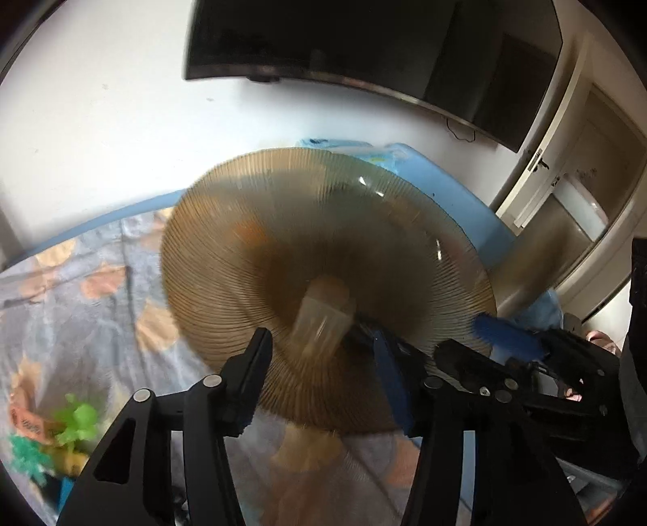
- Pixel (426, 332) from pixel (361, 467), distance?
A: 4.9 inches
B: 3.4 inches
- A
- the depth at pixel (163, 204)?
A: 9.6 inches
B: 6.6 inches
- A
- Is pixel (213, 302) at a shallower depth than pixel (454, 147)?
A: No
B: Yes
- B
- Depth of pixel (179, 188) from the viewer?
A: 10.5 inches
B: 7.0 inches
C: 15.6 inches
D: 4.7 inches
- A
